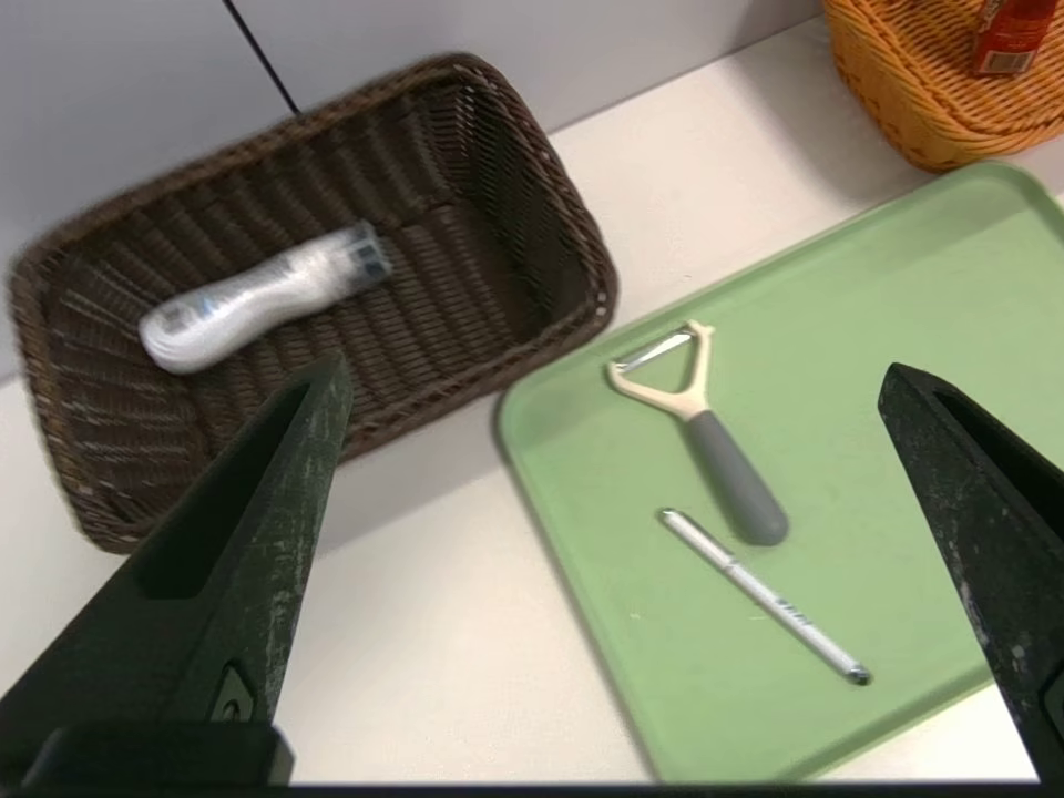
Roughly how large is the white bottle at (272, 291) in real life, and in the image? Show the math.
Physical size ≈ 15.2 cm
Edges: (148, 353), (377, 239)
Size in the image = √((377 - 148)² + (353 - 239)²) = 256 px
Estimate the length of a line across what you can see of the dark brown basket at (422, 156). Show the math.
Physical size ≈ 29.8 cm
Edges: (38, 413), (567, 180)
Size in the image = √((567 - 38)² + (413 - 180)²) = 578 px
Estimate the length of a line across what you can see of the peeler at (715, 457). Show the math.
Physical size ≈ 13.9 cm
Edges: (655, 343), (762, 545)
Size in the image = √((762 - 655)² + (545 - 343)²) = 229 px
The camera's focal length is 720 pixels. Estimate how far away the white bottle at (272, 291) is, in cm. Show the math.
Distance = focal length × physical size / size in the image = 720 × 15.2 / 256 = 42.8 cm
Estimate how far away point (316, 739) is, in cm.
39.9
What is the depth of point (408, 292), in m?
0.472
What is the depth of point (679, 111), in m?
0.522
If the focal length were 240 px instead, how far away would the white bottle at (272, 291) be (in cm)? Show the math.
Distance = focal length × physical size / size in the image = 240 × 15.2 / 256 = 14.2 cm
